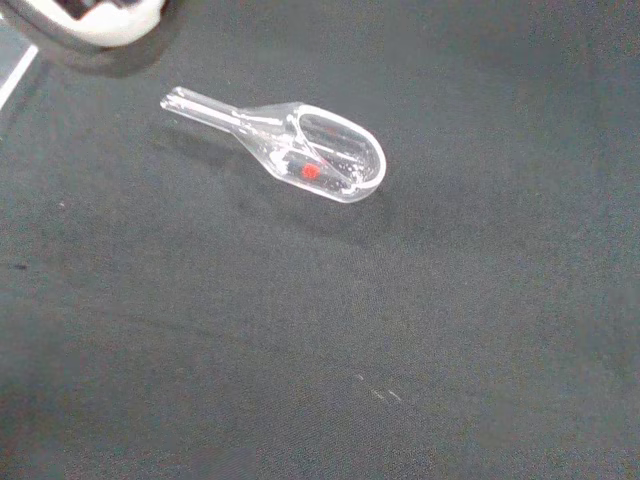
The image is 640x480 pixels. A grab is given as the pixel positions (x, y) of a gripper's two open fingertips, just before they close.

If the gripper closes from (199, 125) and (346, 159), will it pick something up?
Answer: No

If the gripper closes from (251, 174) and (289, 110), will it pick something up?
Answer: Yes

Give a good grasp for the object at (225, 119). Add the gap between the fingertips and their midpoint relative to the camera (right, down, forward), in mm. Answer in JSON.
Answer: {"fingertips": [[249, 198], [295, 93]], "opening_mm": 70, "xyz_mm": [-23, -47, 288]}

